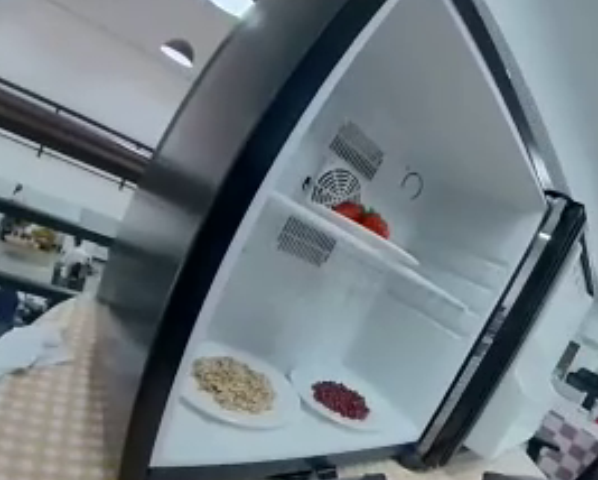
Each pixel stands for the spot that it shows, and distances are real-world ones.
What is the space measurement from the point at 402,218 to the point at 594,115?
2.516 m

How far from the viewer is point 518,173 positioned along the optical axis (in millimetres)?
385

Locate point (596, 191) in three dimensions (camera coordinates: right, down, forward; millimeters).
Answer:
(2562, -578, 2281)

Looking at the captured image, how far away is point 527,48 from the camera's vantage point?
1363mm

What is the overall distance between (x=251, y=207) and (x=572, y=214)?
1.472ft

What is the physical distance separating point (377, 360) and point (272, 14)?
0.498 meters

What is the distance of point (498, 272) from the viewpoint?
0.432 meters

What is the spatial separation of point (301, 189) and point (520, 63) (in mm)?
1579

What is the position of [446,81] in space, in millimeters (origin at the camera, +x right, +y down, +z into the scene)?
(137, -168, 318)

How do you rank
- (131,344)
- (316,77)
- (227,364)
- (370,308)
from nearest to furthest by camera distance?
(316,77) → (131,344) → (227,364) → (370,308)

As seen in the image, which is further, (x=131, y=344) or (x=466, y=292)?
(x=466, y=292)

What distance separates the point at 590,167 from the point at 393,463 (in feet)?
9.384

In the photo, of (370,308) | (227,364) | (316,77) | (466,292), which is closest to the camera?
(316,77)

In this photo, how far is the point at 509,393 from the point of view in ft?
1.298

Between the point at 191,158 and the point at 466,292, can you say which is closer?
the point at 191,158

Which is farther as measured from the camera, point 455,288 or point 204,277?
point 455,288

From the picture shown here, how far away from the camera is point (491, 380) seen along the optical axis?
39.8 centimetres

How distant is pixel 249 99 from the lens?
0.239 metres

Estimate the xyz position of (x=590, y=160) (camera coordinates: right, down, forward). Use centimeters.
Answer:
(217.2, -75.8, 202.1)

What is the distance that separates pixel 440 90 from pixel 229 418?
1.288 ft

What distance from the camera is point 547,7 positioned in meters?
1.338

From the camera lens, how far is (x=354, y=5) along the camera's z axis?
0.207 meters

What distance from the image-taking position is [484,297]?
1.425ft
